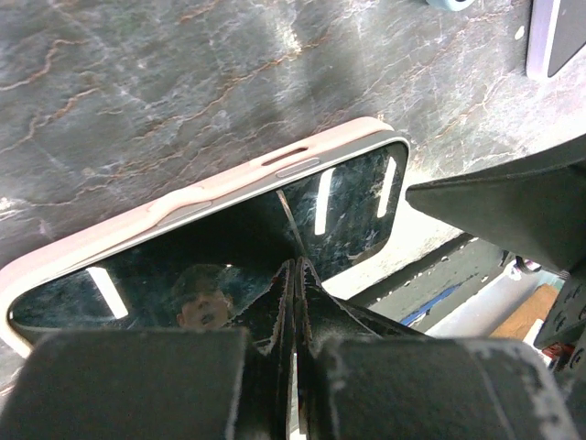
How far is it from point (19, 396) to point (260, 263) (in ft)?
0.351

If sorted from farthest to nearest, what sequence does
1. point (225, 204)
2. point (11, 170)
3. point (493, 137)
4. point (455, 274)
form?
point (455, 274) > point (493, 137) > point (225, 204) > point (11, 170)

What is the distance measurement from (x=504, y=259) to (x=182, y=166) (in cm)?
37.5

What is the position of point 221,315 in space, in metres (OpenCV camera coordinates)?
(-0.030, 0.037, 0.142)

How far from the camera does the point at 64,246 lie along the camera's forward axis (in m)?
0.101

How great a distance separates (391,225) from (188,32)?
0.123 meters

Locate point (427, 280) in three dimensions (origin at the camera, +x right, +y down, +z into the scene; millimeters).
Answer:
(107, 48, 297)

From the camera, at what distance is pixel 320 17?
0.371 feet

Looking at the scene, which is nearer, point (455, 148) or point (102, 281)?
point (102, 281)

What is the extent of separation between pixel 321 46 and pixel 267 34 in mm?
22

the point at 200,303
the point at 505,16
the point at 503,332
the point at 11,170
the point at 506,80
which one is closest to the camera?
the point at 11,170

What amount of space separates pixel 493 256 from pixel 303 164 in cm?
31.3

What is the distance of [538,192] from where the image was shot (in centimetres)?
13.0

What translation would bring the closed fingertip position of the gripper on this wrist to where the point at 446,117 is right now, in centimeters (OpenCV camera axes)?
(7.9, -7.3, 3.6)

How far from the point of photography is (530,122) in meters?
0.250

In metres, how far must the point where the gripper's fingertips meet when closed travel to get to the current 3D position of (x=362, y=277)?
0.092

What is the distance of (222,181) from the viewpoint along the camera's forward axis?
4.56 inches

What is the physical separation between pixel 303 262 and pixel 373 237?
0.167 feet

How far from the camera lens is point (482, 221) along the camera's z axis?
0.163 meters

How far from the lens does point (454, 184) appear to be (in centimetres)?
15.7

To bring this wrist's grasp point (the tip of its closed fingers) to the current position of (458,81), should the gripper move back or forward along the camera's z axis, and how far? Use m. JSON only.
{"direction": "forward", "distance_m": 0.025}

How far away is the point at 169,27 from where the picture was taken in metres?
0.090

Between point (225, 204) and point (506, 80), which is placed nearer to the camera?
point (225, 204)

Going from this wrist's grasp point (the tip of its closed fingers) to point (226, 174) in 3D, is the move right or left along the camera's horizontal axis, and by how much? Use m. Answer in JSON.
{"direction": "left", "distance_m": 0.022}

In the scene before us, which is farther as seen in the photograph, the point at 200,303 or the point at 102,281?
the point at 200,303

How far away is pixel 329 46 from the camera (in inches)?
4.76

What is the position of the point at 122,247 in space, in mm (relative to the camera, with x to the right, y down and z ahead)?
(-49, 7, 101)
